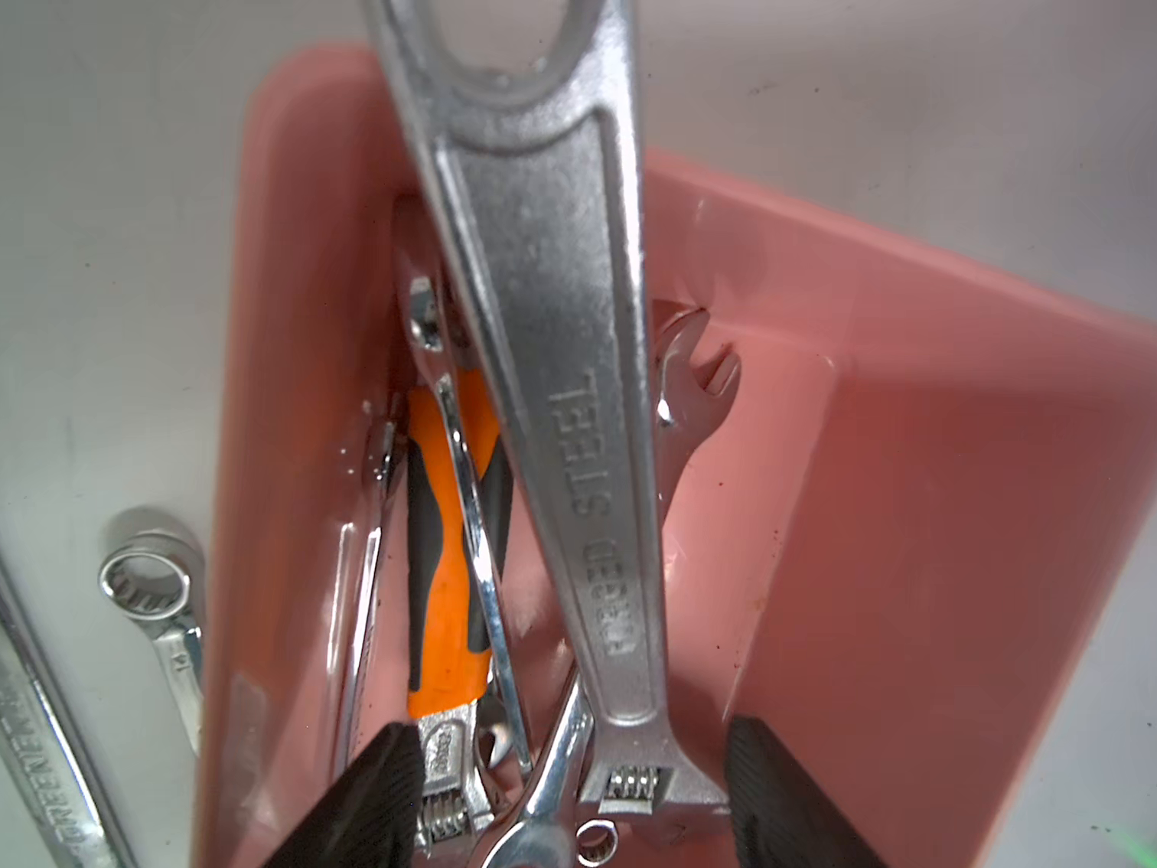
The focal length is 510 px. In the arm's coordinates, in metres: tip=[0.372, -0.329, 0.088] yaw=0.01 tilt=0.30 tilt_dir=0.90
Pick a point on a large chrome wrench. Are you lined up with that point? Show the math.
Large chrome wrench: pixel (38, 767)
Where the gripper would land: (536, 565)
Gap right in the image ≈ -0.153 m
Gap up in the image ≈ -0.049 m
Image right, in the arm's axes = (cos(yaw), sin(yaw)) = (cos(0.01), sin(0.01)) = (1.000, 0.010)
Image up, in the arm's axes = (-sin(yaw), cos(yaw)) = (-0.010, 1.000)
Move = gap right × image right + gap up × image up = -0.153 × (1.000, 0.010) + (-0.049) × (-0.010, 1.000) = (-0.153, -0.051) m
Target = tip + move = (0.372, -0.329) + (-0.153, -0.051) = (0.219, -0.380) m
Length of the move = √((-0.153)² + (-0.051)²) = 0.161 m
Lined up (within 0.02 m)? 0.161 ≥ 0.02, so no
